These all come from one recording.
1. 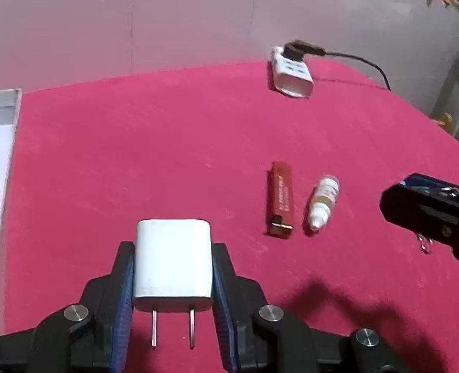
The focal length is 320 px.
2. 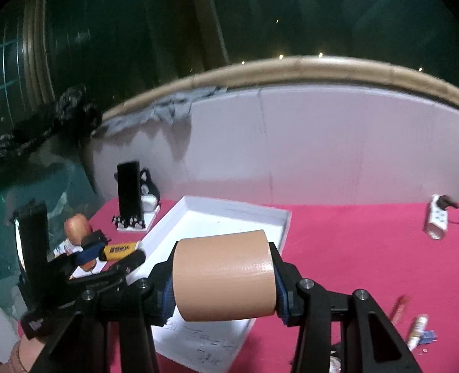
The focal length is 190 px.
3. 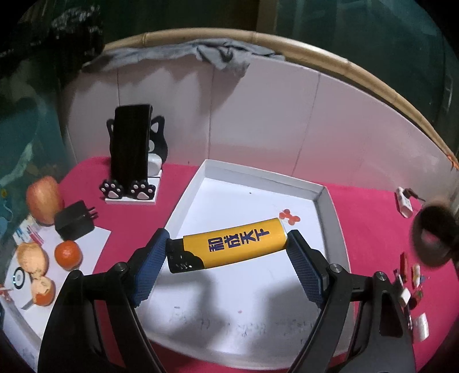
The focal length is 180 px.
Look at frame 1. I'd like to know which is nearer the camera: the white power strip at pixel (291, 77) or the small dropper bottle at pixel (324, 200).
The small dropper bottle is closer.

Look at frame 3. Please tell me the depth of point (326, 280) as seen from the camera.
Roughly 0.063 meters from the viewpoint.

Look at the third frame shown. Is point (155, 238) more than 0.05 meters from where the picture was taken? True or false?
True.

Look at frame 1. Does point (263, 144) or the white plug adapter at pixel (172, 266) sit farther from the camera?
point (263, 144)

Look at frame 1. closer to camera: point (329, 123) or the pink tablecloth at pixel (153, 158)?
The pink tablecloth at pixel (153, 158) is in front.

